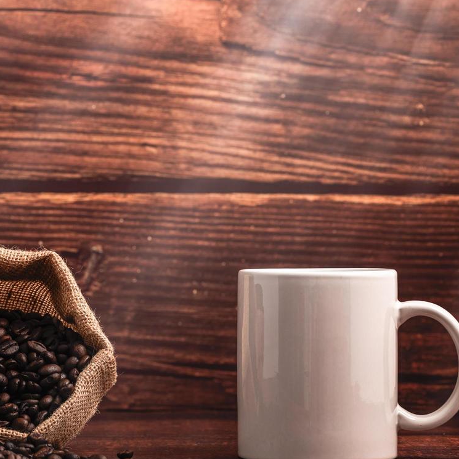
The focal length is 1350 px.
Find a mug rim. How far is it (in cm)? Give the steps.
Position in the image: (318, 271)
Edge pixels: (239, 271), (395, 271)
Size in pixels = 395 − 239 = 156 px
Actual size ≈ 8.0 cm
Depth = focal length × actual size ÷ size in pixels = 1350 × 8.0 ÷ 156 = 69.2 cm
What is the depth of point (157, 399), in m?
0.89
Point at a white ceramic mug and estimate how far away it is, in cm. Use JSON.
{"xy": [329, 366], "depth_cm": 68.5}
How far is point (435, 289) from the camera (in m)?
0.89
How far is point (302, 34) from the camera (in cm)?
89.4
